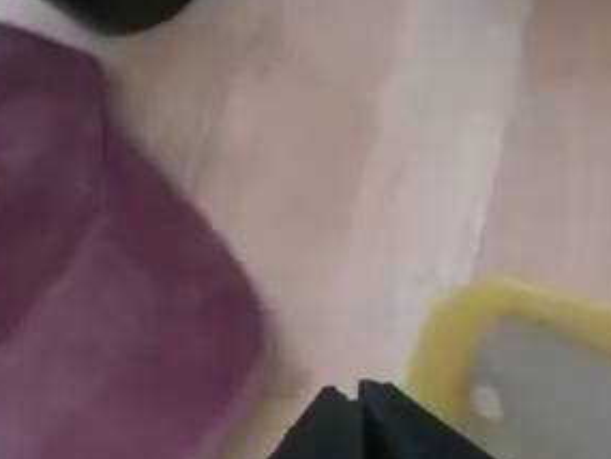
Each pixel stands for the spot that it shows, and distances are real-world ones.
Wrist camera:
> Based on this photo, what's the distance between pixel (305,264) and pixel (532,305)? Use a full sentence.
Measured point to point, pixel (305,264) and pixel (532,305) are 87 millimeters apart.
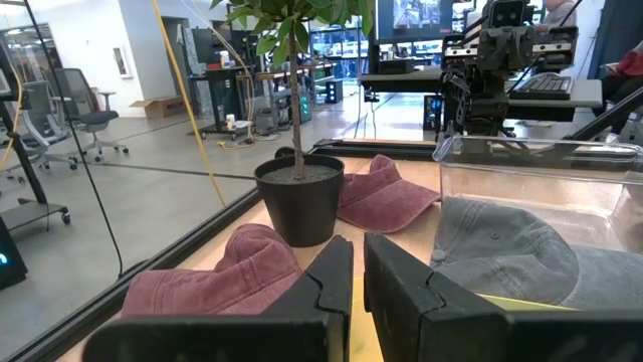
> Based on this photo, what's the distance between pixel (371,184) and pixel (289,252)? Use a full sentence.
Measured point to point, pixel (371,184) and pixel (289,252) are 187 millimeters apart.
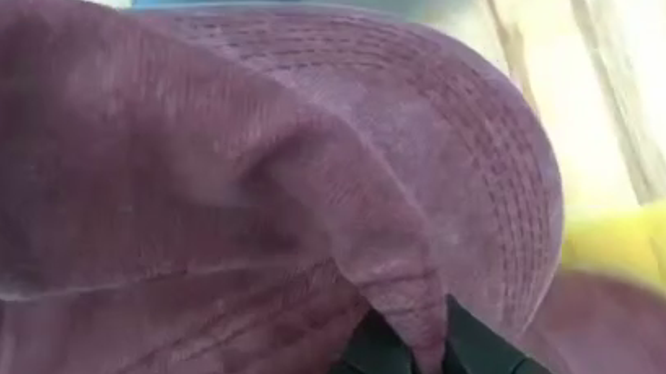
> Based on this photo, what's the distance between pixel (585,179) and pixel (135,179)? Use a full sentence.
Measured point to point, pixel (585,179) and pixel (135,179) are 290 millimeters apart.
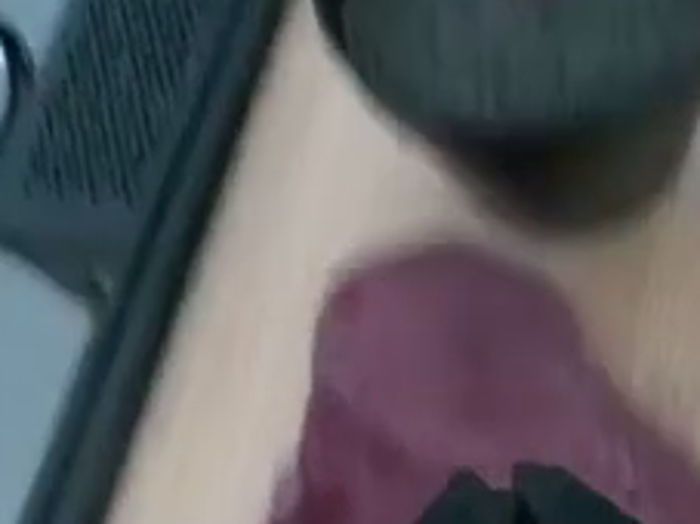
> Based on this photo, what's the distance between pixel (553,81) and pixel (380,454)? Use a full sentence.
Measured point to point, pixel (553,81) and pixel (380,454) are 106 millimeters apart.
